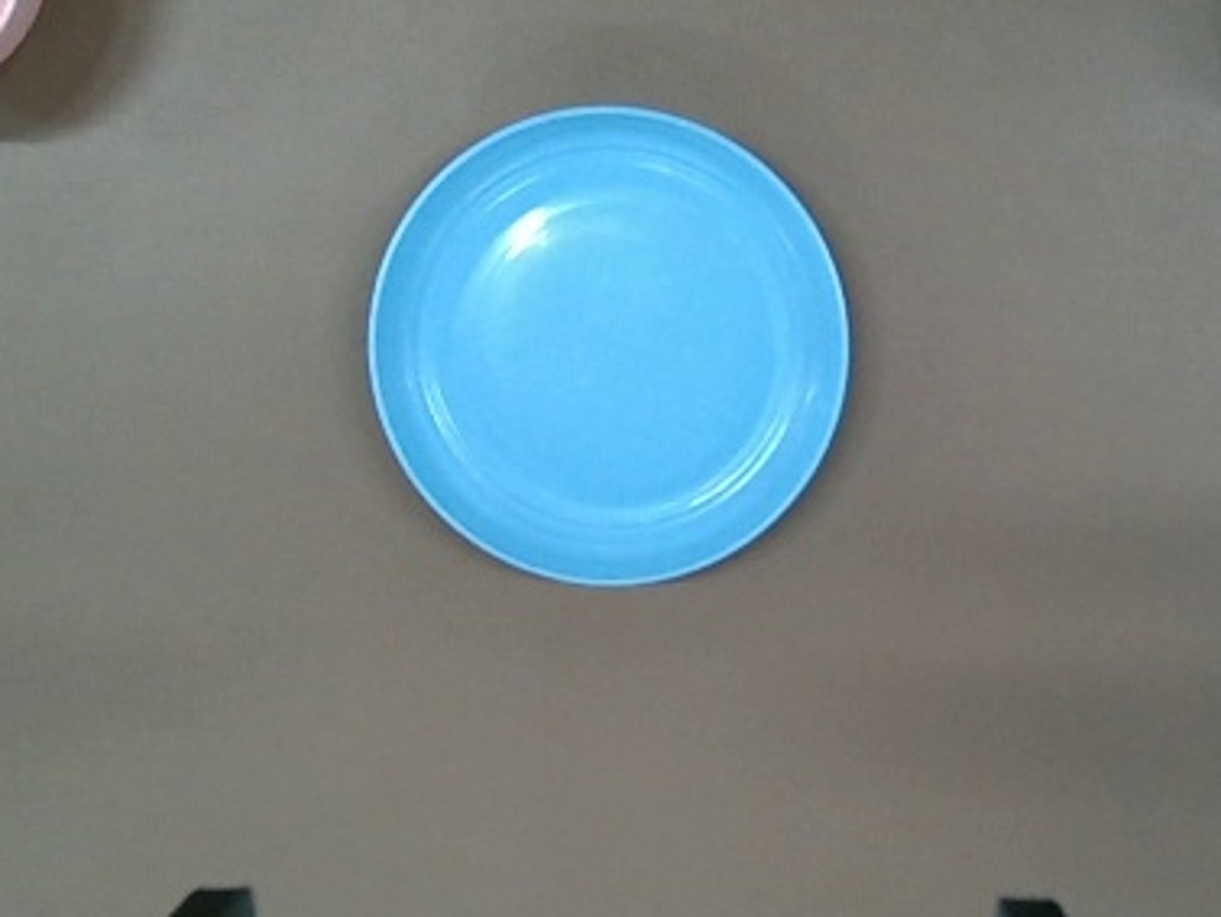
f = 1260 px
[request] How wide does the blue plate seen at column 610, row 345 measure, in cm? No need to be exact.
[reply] 20 centimetres
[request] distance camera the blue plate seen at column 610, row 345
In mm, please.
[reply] 536 millimetres
